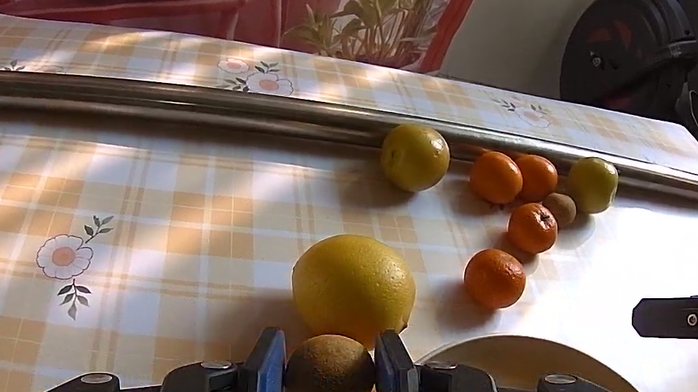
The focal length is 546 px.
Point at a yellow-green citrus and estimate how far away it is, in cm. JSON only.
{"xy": [415, 157], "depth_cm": 35.7}
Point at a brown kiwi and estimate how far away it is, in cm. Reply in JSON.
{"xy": [331, 379], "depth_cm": 13.3}
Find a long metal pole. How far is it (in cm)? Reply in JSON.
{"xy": [118, 99], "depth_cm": 34.8}
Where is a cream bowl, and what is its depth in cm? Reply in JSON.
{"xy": [519, 361], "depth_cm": 27.2}
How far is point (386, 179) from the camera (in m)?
0.386
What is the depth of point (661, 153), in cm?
55.9
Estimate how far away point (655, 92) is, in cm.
110.8
